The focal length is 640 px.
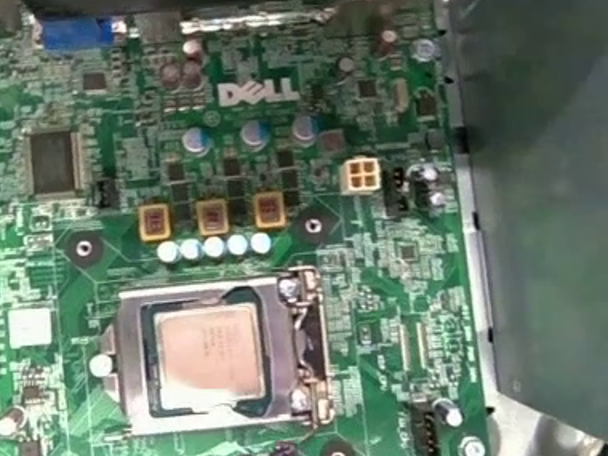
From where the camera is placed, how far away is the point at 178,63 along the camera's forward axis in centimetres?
20.5

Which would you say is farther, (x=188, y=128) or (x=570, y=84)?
(x=188, y=128)

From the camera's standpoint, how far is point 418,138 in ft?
0.72

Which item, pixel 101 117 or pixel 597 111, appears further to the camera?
pixel 101 117

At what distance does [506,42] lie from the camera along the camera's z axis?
0.20 metres

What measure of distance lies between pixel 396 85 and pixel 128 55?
9.0 cm

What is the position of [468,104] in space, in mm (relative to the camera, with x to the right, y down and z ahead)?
(56, -42, 225)

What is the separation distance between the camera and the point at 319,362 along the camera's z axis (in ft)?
0.68

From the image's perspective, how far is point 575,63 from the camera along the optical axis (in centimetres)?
16.3

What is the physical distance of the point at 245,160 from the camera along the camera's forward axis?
0.21 metres

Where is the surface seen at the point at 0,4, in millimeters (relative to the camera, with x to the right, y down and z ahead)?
(-94, -70, 185)

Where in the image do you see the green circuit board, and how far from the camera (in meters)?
(352, 290), 0.212 meters

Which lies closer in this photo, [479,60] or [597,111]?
[597,111]

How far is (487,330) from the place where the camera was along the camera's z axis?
22.6 centimetres

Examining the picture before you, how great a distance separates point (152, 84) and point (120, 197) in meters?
0.04

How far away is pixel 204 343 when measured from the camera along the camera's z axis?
19.7 centimetres

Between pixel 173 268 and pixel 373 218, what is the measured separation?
68 mm

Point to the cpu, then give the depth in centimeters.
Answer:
[210,360], 19.7 centimeters

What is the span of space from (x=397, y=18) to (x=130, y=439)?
165 millimetres
